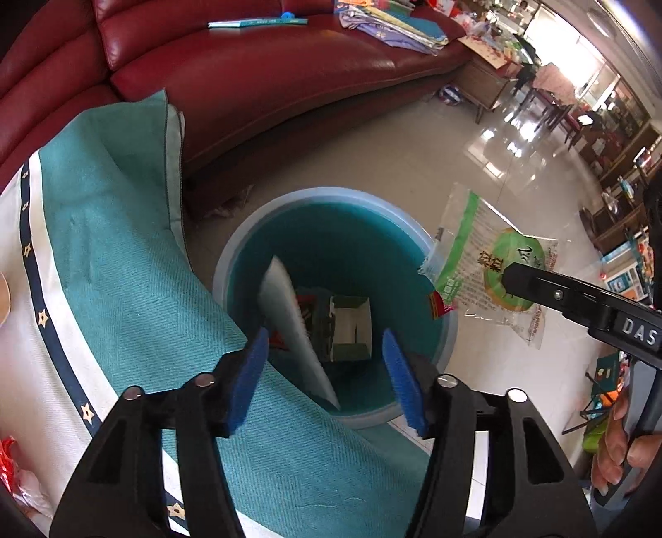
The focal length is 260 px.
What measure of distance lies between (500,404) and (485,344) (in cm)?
82.0

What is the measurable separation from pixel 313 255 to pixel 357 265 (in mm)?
63

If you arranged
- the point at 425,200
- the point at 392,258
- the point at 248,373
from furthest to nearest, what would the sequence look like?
the point at 425,200 > the point at 392,258 > the point at 248,373

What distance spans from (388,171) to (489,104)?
44.31 inches

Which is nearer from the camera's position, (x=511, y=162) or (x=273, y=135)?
(x=273, y=135)

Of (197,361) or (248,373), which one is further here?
(197,361)

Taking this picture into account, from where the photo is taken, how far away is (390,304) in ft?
1.145

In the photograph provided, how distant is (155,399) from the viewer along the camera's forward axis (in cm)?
6.3

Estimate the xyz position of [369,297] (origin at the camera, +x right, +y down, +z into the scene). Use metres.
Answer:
(0.070, 0.044, 0.384)

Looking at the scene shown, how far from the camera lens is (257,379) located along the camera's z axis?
9.3 centimetres

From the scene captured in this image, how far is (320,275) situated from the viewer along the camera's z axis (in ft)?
1.341

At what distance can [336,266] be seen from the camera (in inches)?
14.86

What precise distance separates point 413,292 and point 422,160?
2.947 ft

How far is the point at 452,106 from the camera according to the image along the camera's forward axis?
1330 mm

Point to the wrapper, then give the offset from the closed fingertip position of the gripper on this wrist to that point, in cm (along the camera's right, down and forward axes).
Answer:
(488, 265), offset (9.7, -3.7, -0.5)

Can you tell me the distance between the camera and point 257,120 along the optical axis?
0.416 metres

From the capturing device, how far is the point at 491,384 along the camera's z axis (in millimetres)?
641

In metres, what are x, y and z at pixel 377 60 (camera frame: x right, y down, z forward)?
(0.159, -0.616, 0.549)
